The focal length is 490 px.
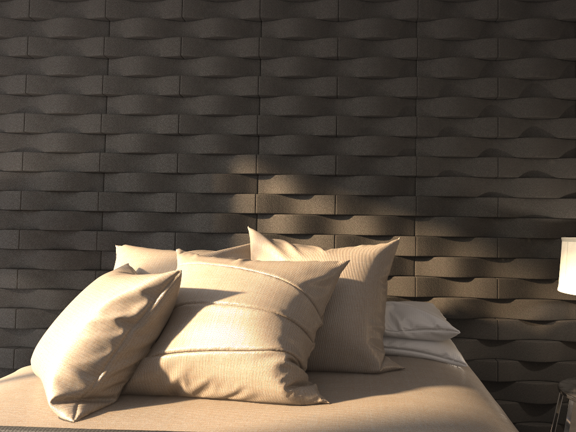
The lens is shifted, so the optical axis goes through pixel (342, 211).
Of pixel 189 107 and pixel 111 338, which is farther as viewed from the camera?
pixel 189 107

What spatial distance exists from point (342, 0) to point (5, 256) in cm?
215

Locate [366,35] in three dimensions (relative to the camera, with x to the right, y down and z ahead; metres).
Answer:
(0.12, -0.88, 2.50)

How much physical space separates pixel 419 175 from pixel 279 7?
1.12 m

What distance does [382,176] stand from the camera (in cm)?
246

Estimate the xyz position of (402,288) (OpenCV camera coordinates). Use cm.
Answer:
(30, 38, 244)

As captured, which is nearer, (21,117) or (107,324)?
(107,324)

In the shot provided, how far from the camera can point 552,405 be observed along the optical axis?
94.7 inches

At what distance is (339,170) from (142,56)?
3.82 ft

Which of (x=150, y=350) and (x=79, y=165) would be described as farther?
(x=79, y=165)

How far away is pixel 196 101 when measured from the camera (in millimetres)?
2531

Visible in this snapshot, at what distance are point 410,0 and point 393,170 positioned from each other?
0.86 metres

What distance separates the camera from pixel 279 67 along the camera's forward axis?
2.52 meters

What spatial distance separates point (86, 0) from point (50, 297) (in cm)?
153

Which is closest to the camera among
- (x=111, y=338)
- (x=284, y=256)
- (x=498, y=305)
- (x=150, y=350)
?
(x=111, y=338)

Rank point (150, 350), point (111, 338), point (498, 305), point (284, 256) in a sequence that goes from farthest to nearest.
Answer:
point (498, 305), point (284, 256), point (150, 350), point (111, 338)

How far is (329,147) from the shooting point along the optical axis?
2509 millimetres

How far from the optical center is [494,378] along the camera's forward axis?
2.40 m

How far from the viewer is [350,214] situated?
2465mm

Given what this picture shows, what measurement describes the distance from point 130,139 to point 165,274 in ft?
4.35

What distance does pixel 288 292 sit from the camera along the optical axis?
1.54 metres

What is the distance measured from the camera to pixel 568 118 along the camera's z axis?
2445mm

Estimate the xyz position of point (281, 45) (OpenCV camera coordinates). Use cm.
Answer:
(-31, -85, 253)
